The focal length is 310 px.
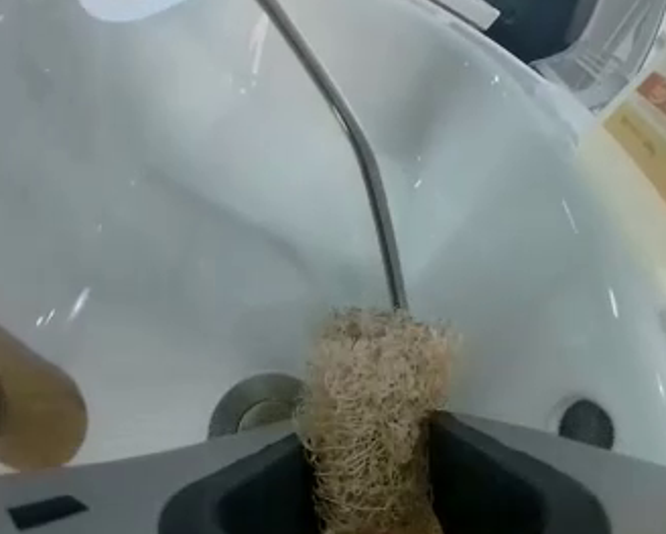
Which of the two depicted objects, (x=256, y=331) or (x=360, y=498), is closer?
(x=360, y=498)

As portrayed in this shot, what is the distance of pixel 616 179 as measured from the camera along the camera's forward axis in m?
0.096

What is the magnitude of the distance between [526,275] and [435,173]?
121mm

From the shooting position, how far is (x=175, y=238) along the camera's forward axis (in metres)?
0.158

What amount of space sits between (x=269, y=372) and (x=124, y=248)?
9.6 cm

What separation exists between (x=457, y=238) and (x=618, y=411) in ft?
0.383

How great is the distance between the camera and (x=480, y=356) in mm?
114

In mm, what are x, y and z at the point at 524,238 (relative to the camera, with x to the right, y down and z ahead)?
(86, -13, 121)

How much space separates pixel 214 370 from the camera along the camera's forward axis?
13.7 cm

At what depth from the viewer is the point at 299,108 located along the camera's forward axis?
226 millimetres

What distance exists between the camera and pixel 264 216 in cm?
18.0

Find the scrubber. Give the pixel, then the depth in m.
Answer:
(376, 421), 0.086 m

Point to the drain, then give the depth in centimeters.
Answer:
(254,405), 13.7 centimeters

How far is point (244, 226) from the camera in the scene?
17.3 cm

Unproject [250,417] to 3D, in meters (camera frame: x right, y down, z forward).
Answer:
(-0.039, 0.069, 0.135)

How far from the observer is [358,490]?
8.4 centimetres

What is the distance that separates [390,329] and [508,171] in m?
0.118

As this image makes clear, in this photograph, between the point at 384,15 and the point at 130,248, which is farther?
the point at 384,15

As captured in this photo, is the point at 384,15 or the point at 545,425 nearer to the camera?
the point at 545,425
